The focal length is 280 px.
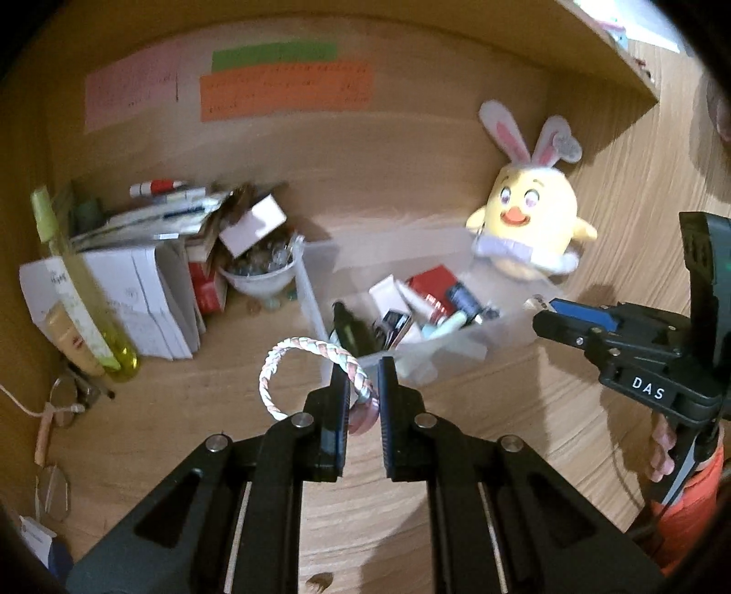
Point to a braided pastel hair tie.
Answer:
[293,361]

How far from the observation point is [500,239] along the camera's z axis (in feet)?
1.119

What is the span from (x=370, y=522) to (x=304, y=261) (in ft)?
0.831

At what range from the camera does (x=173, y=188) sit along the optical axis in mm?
259

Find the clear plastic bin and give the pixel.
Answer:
[315,293]

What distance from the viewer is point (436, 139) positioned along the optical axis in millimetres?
345

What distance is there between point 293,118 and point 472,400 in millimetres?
365

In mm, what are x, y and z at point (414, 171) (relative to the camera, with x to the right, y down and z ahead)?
(71, -178, 370)

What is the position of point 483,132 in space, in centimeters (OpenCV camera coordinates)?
(18.1, -25.0, 35.1)

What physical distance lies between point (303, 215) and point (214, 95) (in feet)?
0.668

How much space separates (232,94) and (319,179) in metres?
0.162

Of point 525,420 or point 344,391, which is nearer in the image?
point 344,391

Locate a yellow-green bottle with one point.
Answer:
[87,293]

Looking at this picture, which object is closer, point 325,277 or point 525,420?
point 525,420

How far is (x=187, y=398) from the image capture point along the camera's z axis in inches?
8.49

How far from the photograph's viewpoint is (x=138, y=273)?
178 millimetres

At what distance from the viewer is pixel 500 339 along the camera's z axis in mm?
244

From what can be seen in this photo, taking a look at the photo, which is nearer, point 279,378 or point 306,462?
point 306,462

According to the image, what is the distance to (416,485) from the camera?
17.7 centimetres

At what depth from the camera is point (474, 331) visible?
0.208 m
